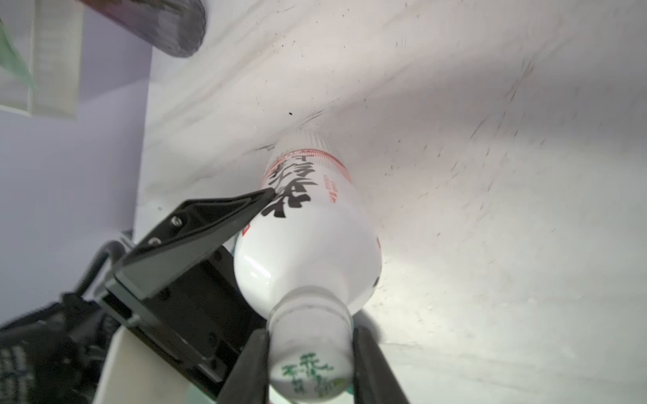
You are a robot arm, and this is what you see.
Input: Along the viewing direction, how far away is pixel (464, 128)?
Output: approximately 23.2cm
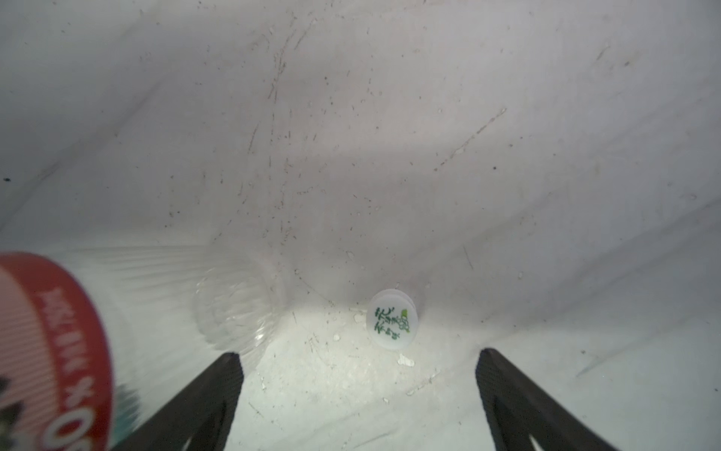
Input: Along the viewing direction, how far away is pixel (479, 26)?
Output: approximately 15.8cm
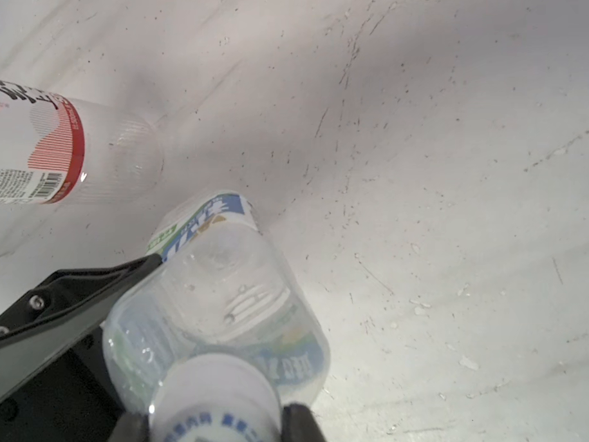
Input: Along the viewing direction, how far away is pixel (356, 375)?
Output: approximately 31.1cm
